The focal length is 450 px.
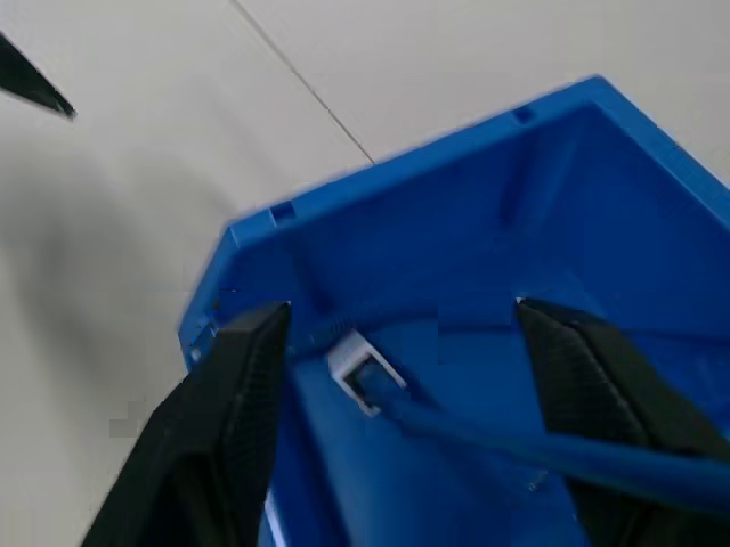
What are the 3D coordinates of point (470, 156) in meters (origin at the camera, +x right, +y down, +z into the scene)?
(0.039, -0.042, 0.157)

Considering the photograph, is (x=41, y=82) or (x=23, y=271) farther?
(x=23, y=271)

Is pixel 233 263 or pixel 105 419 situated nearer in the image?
pixel 233 263

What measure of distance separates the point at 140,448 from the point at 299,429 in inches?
5.74

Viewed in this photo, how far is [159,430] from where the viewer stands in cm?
6.1

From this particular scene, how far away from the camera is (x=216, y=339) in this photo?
78 mm

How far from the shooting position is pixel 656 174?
0.150 metres

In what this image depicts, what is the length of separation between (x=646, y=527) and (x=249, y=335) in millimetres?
65

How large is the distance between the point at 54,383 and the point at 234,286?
150mm

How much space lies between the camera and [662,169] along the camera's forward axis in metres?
0.146

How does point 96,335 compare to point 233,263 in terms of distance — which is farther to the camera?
point 96,335

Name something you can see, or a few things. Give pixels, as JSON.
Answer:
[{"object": "blue cable", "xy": [479, 439]}]

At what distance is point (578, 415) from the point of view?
7.5 cm

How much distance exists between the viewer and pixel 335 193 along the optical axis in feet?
0.492

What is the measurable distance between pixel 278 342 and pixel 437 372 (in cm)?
13.6

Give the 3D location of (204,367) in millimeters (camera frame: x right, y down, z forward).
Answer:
(-24, 14, 70)

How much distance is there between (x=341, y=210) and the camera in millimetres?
151

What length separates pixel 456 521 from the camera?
0.182 meters
